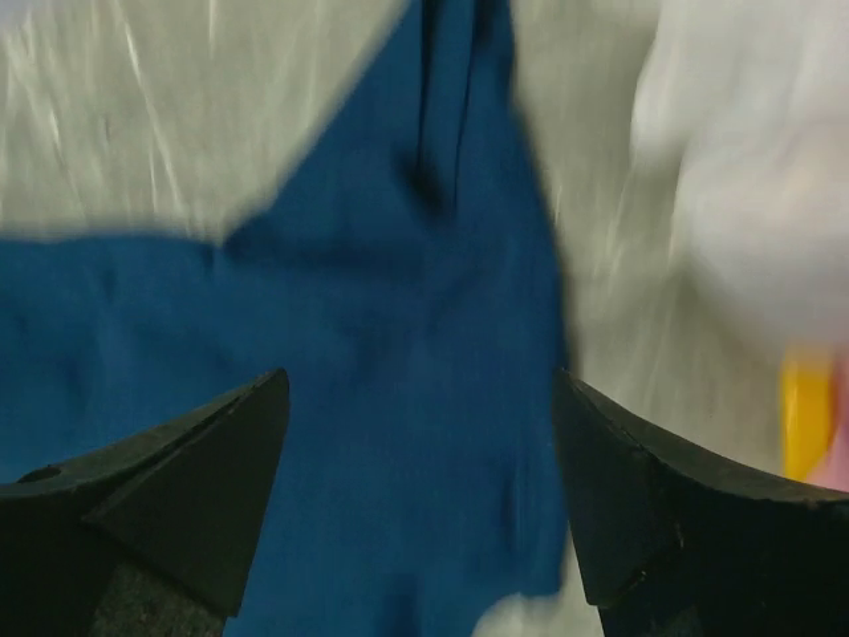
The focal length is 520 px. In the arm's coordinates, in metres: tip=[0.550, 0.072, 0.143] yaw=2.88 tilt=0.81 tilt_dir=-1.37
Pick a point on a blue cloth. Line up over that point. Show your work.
Blue cloth: at (395, 278)
Spot straight below the gripper: (527, 318)
Error right in the image ≈ -0.069 m
Error up in the image ≈ 0.017 m
Image right, in the arm's axes = (cos(yaw), sin(yaw)) = (cos(2.88), sin(2.88)) = (-0.966, 0.259)
Image up, in the arm's axes = (-sin(yaw), cos(yaw)) = (-0.259, -0.966)
Move = error right * image right + error up * image up = -0.069 * (-0.966, 0.259) + 0.017 * (-0.259, -0.966) = (0.062, -0.034) m
Goal = tip + move = (0.550, 0.072) + (0.062, -0.034) = (0.612, 0.038) m
Distance to move = sqrt(0.062^2 + (-0.034)^2) = 0.071 m
Lined up before the move (within 0.02 m)? 0.071 >= 0.02, so no
